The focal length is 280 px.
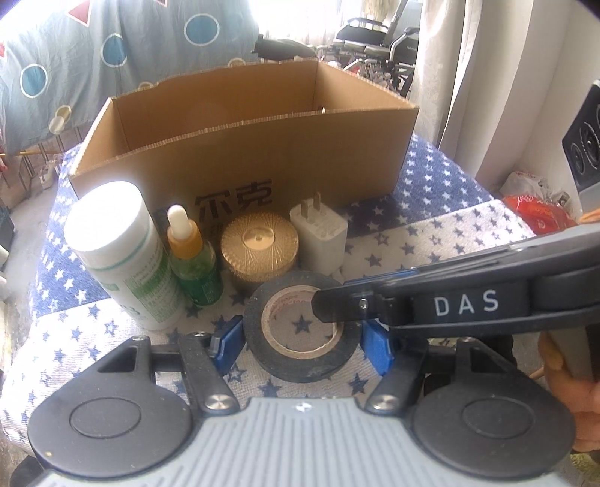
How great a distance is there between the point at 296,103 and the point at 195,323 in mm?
375

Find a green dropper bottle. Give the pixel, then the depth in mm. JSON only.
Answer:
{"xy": [193, 262], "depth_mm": 167}

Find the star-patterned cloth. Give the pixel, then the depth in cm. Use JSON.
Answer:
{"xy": [431, 240], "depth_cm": 27.8}

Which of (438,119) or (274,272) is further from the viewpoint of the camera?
(438,119)

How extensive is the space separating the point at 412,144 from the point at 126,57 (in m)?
1.768

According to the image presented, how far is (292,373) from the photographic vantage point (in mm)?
125

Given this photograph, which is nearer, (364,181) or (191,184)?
(191,184)

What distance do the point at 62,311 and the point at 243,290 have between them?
0.190m

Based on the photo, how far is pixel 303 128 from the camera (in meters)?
0.212

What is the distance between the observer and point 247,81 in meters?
0.358

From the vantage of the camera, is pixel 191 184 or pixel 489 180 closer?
pixel 191 184

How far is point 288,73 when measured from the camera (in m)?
0.370

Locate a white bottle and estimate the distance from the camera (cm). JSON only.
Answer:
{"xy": [120, 251], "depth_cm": 12.4}

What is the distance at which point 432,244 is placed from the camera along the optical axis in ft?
0.899

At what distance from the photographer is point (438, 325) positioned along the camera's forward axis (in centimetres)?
6.9

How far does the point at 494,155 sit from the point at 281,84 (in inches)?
46.85

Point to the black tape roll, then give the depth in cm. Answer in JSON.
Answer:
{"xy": [302, 326], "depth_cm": 18.7}

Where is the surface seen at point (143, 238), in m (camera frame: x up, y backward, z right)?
(0.009, -0.137, -0.086)

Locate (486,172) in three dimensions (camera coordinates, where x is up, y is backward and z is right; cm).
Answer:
(41.2, -113.7, 92.7)

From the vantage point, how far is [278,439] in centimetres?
4.9

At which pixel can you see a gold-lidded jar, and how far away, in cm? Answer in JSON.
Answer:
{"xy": [260, 249], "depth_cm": 19.4}

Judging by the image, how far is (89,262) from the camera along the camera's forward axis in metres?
0.119

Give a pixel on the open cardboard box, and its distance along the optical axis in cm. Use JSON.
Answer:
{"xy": [263, 157], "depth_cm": 22.1}
